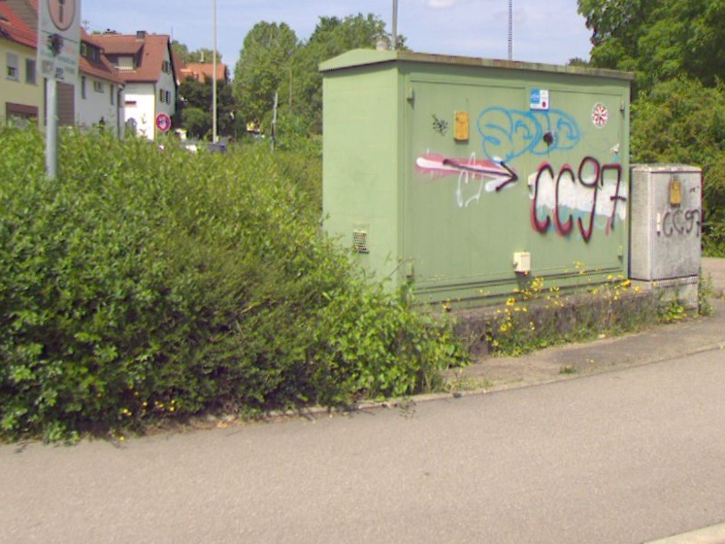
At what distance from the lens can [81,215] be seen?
193 inches

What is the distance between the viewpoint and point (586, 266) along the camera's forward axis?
8.12m

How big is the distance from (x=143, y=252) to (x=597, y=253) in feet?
14.8

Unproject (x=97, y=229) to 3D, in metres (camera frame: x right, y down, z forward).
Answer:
(-1.34, -0.21, 4.85)

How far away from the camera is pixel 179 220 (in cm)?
532

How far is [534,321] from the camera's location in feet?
24.5

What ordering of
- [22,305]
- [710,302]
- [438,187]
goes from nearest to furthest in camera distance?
[22,305] < [438,187] < [710,302]

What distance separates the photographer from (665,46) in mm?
57174

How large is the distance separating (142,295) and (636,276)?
18.1 ft

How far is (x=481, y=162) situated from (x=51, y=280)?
145 inches

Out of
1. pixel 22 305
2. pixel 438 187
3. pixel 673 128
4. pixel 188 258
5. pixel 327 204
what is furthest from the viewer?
pixel 673 128

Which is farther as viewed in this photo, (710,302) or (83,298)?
(710,302)

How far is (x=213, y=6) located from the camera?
35.6 meters

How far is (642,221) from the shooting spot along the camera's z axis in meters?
8.78

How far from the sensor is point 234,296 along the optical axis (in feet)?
16.4

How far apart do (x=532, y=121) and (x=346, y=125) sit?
59.3 inches

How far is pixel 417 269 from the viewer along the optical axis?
6955 millimetres

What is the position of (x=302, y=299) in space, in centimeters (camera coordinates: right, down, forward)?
(-33, 14, 538)

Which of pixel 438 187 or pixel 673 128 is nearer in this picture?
pixel 438 187

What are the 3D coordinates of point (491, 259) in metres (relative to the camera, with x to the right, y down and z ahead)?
(0.98, -0.10, 7.43)

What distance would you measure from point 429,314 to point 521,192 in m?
1.32

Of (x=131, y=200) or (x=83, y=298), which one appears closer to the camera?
(x=83, y=298)

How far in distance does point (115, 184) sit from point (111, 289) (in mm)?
765
